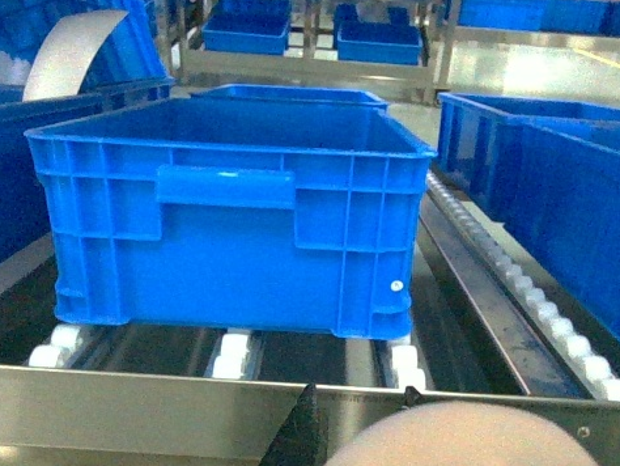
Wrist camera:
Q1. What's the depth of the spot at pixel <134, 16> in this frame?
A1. The spot at pixel <134, 16> sits about 39.7 inches away.

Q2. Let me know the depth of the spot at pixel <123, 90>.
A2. 33.7 inches from the camera.

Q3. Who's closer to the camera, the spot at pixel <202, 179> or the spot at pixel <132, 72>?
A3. The spot at pixel <202, 179> sits closer.

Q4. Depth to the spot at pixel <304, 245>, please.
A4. Somewhere near 16.3 inches.

